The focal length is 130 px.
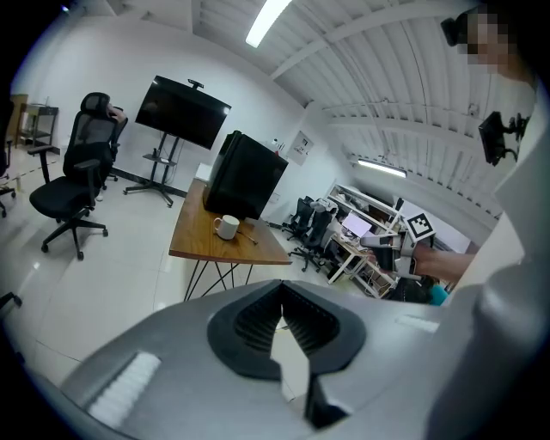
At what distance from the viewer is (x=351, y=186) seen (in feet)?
12.730

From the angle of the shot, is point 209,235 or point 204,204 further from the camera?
point 204,204

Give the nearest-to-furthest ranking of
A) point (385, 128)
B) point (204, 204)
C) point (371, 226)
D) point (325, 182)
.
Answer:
1. point (204, 204)
2. point (385, 128)
3. point (371, 226)
4. point (325, 182)

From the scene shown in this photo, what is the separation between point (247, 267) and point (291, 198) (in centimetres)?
197.9

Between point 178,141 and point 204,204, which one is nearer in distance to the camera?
point 204,204

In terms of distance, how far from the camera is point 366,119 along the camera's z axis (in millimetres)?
1704

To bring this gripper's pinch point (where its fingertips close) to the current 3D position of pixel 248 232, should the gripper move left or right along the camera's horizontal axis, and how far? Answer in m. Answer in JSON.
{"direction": "left", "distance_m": 0.181}

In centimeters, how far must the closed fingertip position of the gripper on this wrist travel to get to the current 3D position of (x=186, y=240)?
48.2

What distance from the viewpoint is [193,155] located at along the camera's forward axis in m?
1.782

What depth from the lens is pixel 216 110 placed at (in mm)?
1398

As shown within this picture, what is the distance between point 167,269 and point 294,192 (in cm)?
269.3

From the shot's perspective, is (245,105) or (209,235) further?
(245,105)

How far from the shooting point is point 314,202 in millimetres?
2091

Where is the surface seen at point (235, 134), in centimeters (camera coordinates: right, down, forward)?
(-22.1, -44.4, 59.9)

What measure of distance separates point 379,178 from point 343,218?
2075mm

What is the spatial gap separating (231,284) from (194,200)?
2.922 ft

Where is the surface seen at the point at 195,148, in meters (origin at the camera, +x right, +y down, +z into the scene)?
(-1.324, -1.131, 1.735)

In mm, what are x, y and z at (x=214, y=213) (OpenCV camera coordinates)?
(-384, -28, 740)

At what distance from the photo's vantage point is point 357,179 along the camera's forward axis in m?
3.881

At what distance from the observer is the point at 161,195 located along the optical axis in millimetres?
1718

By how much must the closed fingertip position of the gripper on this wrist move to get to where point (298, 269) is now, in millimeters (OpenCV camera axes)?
(344, 806, 1951)

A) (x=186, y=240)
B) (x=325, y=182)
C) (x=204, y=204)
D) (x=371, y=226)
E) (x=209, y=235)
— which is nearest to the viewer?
(x=186, y=240)

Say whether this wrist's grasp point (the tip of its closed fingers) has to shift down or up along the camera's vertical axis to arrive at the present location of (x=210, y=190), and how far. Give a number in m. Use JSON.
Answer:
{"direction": "up", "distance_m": 0.215}

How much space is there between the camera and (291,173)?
266.6 centimetres

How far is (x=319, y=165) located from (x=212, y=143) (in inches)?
93.90

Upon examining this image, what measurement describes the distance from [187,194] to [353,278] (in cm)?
353.0

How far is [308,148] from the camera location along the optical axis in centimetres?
255.6
